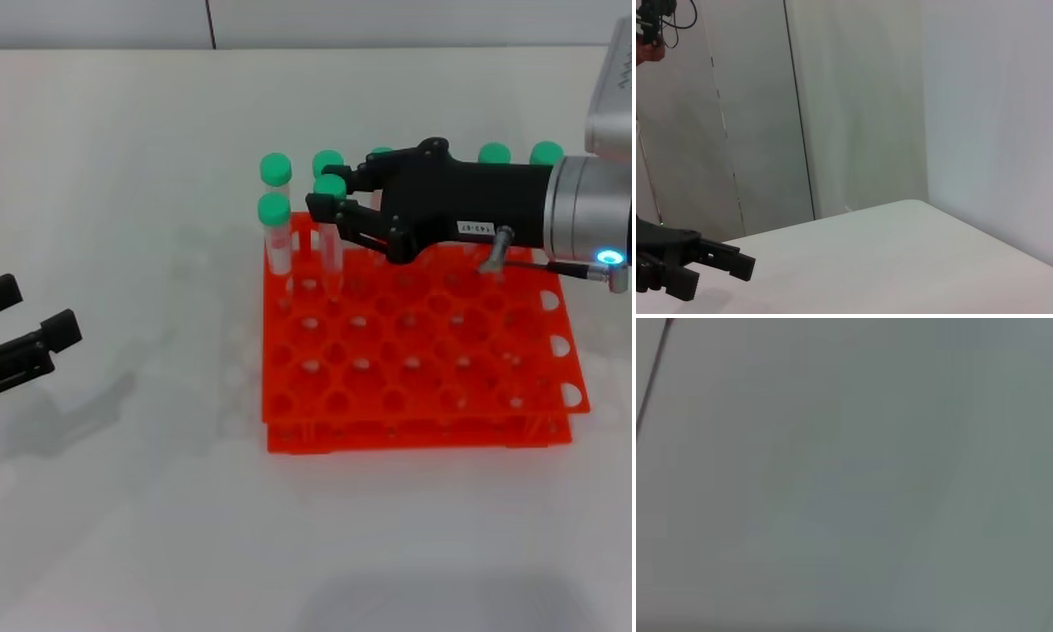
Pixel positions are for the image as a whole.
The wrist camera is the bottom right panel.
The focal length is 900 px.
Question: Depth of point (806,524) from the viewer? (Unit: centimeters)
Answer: 57.6 cm

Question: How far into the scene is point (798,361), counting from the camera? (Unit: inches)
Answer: 21.0 in

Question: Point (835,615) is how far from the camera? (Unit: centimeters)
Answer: 61.5 cm

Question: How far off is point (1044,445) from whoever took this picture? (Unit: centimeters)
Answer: 66.9 cm

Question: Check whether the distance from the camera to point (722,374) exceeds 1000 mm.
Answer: no

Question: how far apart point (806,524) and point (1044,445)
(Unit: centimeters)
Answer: 20.6 cm

